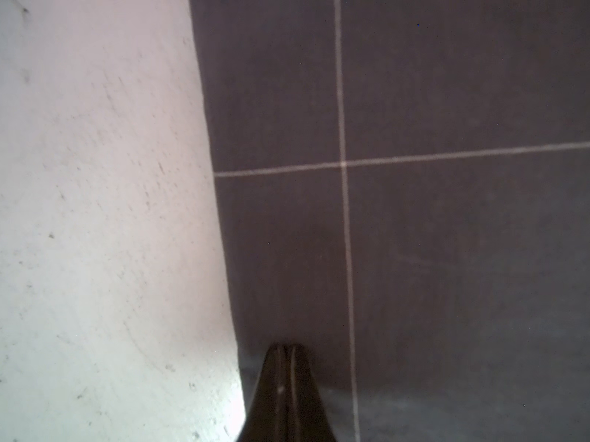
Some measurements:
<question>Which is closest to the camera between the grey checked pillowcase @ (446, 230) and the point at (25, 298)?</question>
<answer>the grey checked pillowcase @ (446, 230)</answer>
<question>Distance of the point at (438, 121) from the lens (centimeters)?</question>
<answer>about 7.6 cm</answer>
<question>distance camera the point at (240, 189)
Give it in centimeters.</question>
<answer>about 8.9 cm</answer>
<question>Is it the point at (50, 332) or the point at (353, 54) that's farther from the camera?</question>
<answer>the point at (50, 332)</answer>
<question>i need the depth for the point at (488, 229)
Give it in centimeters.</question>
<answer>about 7.9 cm</answer>
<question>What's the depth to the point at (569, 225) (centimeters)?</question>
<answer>about 7.6 cm</answer>
